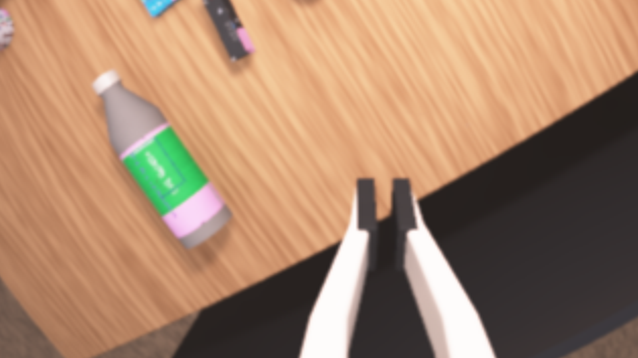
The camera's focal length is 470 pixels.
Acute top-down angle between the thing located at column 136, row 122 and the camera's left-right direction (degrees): 56°
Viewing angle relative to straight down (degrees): 23°
